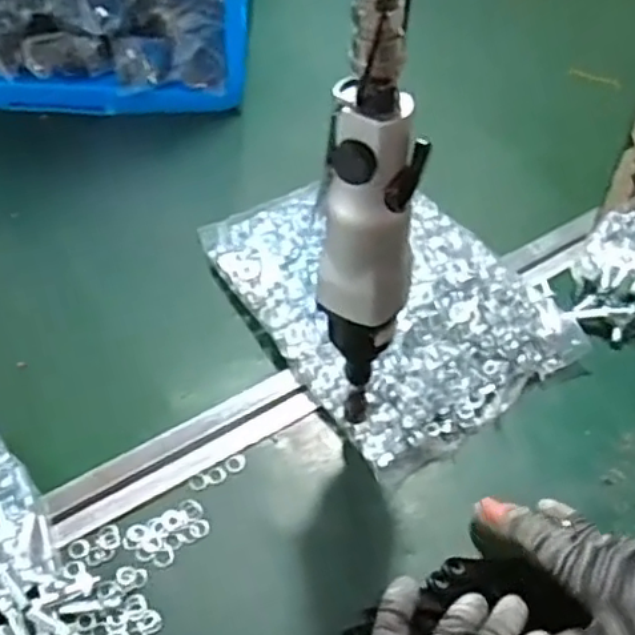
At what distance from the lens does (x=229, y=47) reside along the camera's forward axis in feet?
2.466

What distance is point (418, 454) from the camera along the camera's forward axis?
544 mm

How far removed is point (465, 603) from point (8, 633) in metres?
0.272

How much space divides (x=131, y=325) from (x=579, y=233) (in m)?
0.384

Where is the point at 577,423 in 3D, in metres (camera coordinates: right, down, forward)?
(0.192, 0.079, 0.571)

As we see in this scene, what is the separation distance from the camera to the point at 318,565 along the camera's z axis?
0.495m

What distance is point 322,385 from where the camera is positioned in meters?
0.562

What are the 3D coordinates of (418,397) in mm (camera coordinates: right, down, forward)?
(72, 57, 552)

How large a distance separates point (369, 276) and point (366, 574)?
0.645 ft

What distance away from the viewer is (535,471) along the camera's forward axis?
0.551 meters

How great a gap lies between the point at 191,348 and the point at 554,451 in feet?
0.935

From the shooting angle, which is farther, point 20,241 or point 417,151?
point 20,241

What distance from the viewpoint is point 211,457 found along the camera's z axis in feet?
1.793

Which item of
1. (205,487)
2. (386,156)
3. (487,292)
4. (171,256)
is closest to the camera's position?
(386,156)

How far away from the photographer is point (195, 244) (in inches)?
26.73

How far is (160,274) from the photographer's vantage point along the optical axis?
2.169 feet

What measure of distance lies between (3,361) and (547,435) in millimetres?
413

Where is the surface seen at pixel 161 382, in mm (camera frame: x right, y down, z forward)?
(-118, 49, 591)

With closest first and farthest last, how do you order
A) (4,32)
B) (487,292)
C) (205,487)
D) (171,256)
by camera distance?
(205,487), (487,292), (171,256), (4,32)

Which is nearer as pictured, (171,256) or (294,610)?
(294,610)

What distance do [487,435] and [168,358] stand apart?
249 millimetres

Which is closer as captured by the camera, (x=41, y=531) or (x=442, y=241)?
(x=41, y=531)

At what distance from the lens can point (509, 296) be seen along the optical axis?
1.971 ft
